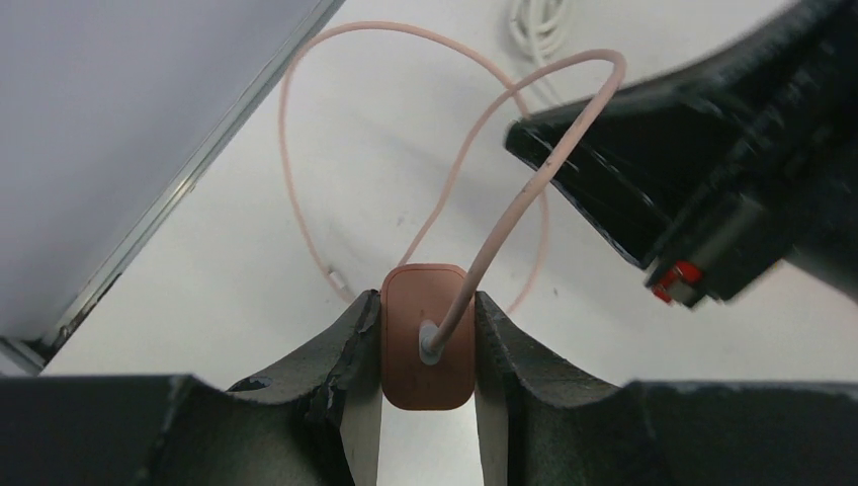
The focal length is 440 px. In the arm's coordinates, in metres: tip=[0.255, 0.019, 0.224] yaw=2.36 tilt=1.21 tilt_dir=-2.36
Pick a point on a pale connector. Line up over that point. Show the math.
Pale connector: at (429, 340)
Spot straight below the gripper: (430, 302)
Error right in the image ≈ 0.000 m
Error up in the image ≈ -0.016 m
Image right, in the arm's axes = (cos(yaw), sin(yaw)) = (cos(2.36), sin(2.36)) = (-0.710, 0.704)
Image up, in the arm's axes = (-sin(yaw), cos(yaw)) = (-0.704, -0.710)
Move = error right × image right + error up × image up = 0.000 × (-0.710, 0.704) + (-0.016) × (-0.704, -0.710) = (0.011, 0.011) m
Target = tip + move = (0.255, 0.019) + (0.011, 0.011) = (0.266, 0.030) m
Length of the move = √(0.011² + 0.011²) = 0.016 m
Lined up before the move (within 0.02 m)? 0.016 < 0.02, so yes
